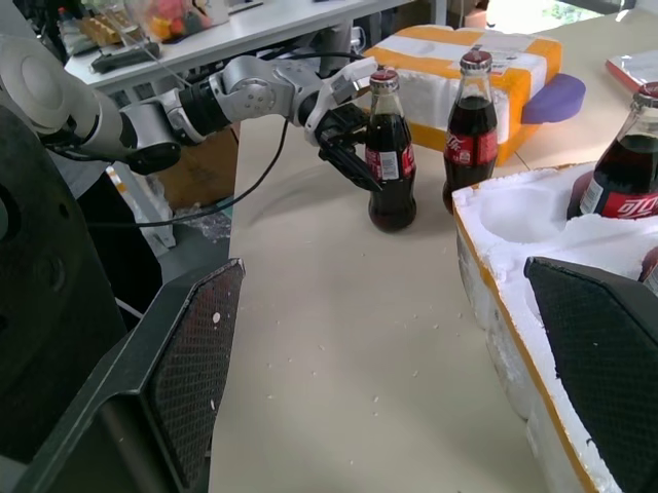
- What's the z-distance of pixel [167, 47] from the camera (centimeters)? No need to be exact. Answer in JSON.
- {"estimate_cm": 127}
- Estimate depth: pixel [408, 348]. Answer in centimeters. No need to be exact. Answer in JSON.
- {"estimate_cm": 37}
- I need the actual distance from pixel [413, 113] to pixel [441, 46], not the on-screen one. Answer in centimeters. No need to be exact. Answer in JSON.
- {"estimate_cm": 11}
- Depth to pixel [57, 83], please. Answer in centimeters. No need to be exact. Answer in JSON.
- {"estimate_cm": 33}
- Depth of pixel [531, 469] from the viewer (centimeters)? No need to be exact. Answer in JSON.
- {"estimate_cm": 28}
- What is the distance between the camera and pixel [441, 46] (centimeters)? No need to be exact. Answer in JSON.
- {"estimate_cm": 56}
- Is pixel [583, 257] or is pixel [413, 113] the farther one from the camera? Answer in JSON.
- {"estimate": "pixel [413, 113]"}
